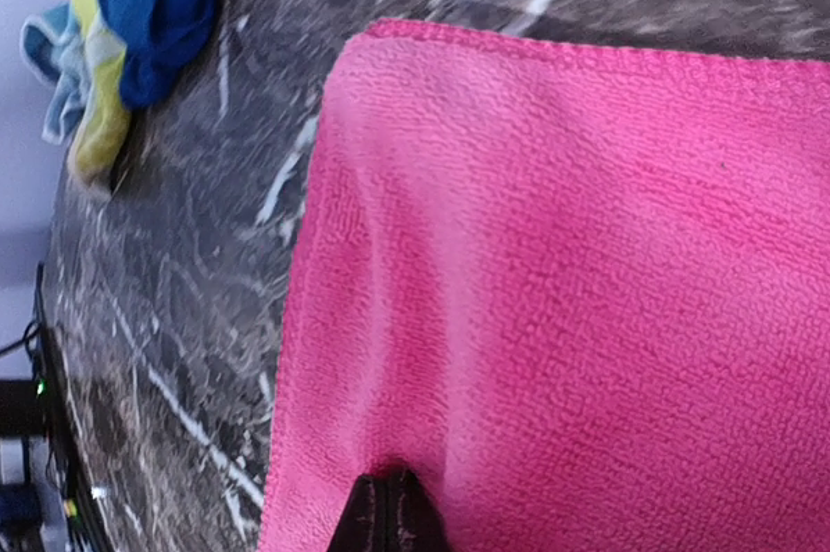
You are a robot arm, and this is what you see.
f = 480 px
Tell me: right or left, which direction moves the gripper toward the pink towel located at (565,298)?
right

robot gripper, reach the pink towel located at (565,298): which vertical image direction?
up

